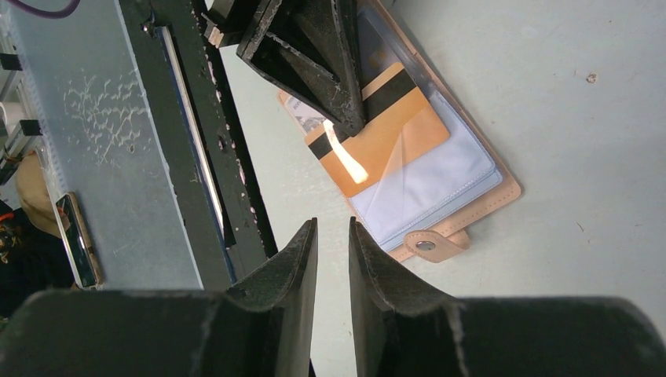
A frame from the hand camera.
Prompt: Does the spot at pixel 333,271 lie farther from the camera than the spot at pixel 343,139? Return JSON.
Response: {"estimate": true}

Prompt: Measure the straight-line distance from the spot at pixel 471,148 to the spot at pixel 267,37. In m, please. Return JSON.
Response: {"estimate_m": 0.13}

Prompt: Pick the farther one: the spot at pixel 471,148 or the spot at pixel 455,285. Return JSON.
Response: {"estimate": "spot at pixel 455,285"}

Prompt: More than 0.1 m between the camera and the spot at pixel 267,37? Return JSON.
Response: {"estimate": true}

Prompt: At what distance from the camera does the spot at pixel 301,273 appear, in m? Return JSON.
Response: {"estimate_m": 0.09}

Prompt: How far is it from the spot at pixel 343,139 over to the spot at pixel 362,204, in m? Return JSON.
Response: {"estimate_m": 0.05}

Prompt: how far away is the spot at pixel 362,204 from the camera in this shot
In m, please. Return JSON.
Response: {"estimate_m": 0.24}

